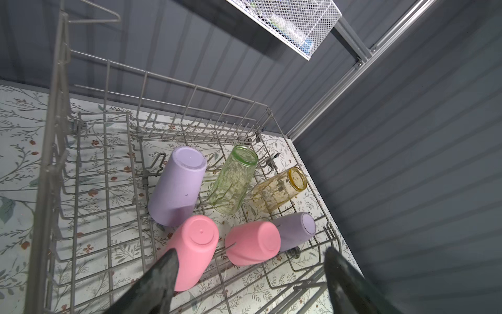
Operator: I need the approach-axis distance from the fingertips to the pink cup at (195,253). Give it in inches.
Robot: Estimated 4.0 in.
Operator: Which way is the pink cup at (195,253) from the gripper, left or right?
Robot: From what I can see, left.
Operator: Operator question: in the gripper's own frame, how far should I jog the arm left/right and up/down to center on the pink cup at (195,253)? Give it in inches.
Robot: The gripper should go 3.1 in to the left and 5.5 in down.
